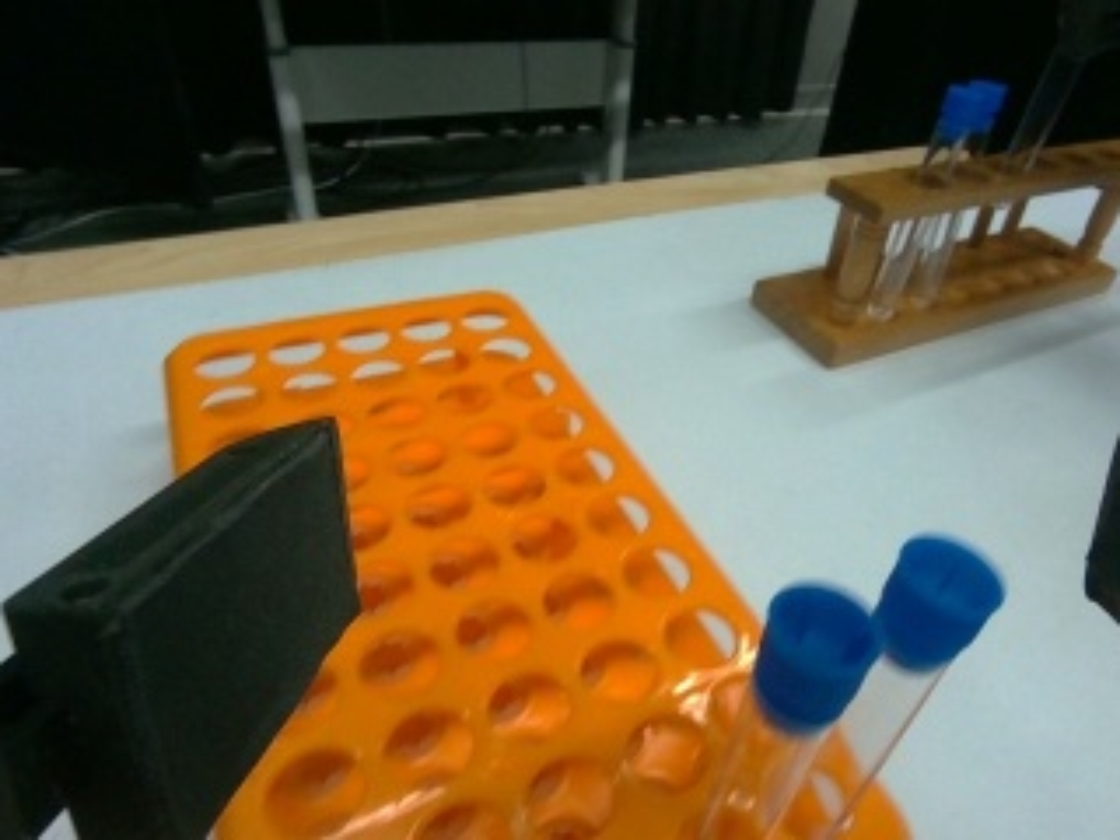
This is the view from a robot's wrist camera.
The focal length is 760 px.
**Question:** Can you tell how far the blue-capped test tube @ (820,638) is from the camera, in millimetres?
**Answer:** 110 millimetres

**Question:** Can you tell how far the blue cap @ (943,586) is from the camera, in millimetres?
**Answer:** 116 millimetres

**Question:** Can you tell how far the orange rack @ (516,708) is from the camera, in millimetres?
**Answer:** 177 millimetres

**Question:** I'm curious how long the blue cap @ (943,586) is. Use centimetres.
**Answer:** 2.2 centimetres

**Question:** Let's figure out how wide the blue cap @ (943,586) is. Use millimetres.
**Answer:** 15 millimetres

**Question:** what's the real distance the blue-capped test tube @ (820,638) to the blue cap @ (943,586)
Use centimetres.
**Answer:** 2.2 centimetres

